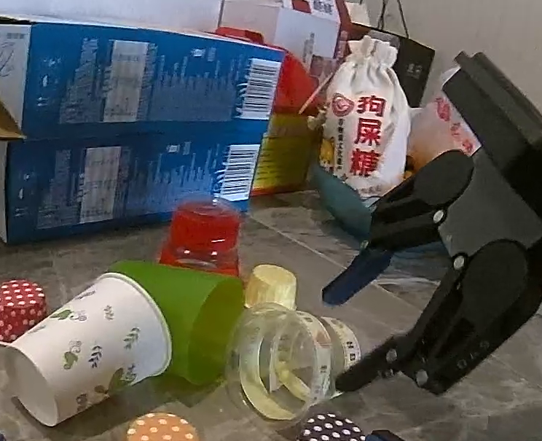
The spot at (425, 323) — depth? Give it in mm. Just the number.
=> 273
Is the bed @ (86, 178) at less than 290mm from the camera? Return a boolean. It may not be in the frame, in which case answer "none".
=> none
depth of the spot at (425, 170)
Give it in mm. Just the number.
=> 337
Let me know the depth of the green cup. Give it in mm. Just the number. It may not be in the frame, in which case answer "none".
=> 311
How far is the white leaf-print paper cup from where the picture was taken? Give it in mm. Just the number. It may not be in the frame, in which case answer "none".
=> 267
What's the straight distance from the white bag @ (371, 126) over to the spot at (197, 362)? Give it in mm. Just the number. It may not be in the frame, in which case answer "none".
=> 373
